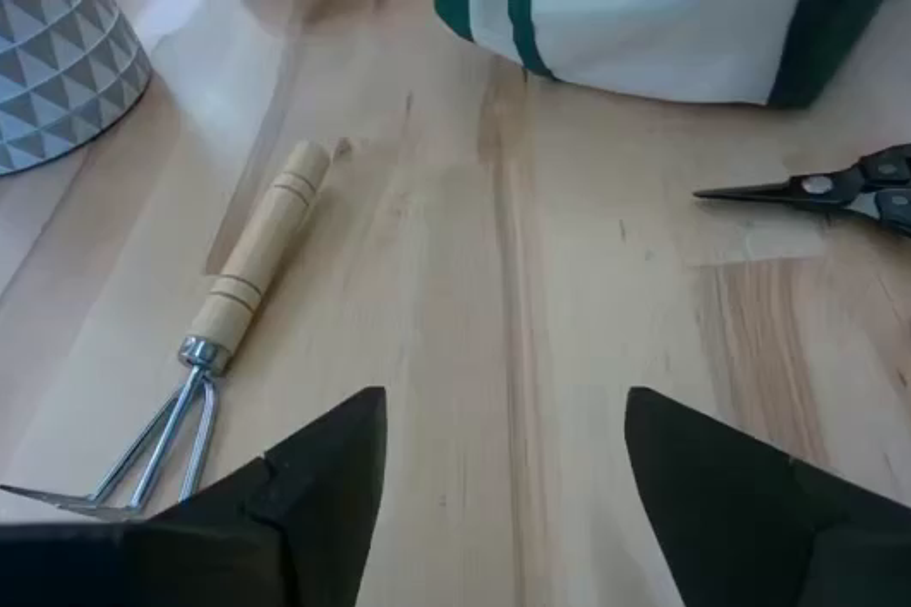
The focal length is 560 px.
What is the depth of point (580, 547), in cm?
13.5
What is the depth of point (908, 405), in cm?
14.1
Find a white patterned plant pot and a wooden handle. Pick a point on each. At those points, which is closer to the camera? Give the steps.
White patterned plant pot: pixel (28, 69), depth ≈ 26.1 cm
Wooden handle: pixel (237, 292), depth ≈ 18.9 cm
Depths: 18.9 < 26.1
Closer to the camera: wooden handle
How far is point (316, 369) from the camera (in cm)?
18.1
